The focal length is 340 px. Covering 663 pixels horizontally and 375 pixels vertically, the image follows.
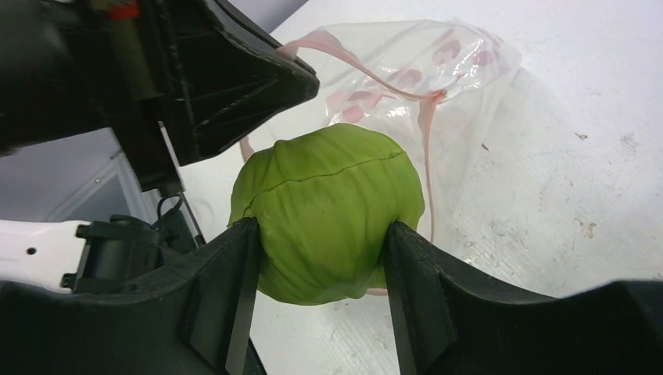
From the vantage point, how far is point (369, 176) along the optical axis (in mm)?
136

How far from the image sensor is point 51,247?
30.9 cm

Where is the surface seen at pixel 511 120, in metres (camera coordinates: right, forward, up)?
(0.204, 0.377, 0.074)

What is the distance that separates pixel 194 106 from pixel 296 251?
0.073 metres

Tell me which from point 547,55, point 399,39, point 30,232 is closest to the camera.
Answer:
point 30,232

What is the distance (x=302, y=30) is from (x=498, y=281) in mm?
550

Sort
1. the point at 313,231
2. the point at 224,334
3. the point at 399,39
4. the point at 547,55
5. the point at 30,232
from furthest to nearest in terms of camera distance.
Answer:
the point at 399,39 > the point at 547,55 > the point at 30,232 > the point at 313,231 > the point at 224,334

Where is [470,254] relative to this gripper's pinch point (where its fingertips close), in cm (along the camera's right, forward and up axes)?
(14.7, 19.5, -5.0)

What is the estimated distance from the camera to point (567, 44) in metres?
0.384

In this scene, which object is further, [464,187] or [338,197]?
[464,187]

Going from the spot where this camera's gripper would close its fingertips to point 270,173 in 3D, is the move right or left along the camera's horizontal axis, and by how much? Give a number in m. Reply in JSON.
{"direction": "left", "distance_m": 0.021}

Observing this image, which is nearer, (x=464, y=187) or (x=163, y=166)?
(x=163, y=166)

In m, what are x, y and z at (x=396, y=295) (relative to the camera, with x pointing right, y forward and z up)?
(0.024, 0.119, -0.038)

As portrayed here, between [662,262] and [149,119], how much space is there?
39.8cm

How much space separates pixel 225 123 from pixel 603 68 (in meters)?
0.409

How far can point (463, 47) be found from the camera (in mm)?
422

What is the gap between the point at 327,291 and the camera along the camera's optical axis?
13.7 centimetres

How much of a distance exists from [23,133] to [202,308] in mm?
87

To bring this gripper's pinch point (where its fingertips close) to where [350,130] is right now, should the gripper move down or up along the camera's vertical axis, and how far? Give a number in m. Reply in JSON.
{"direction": "up", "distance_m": 0.044}

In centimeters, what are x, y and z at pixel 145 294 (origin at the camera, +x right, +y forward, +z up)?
(-3.6, 6.7, -2.1)

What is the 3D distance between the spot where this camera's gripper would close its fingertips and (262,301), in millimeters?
295

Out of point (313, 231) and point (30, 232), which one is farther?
point (30, 232)

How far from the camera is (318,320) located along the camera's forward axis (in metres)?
0.375

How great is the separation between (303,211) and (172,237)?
0.415 meters

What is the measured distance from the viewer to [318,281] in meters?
0.134

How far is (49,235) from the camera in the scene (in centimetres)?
31.0

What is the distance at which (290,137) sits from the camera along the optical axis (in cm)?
47.8
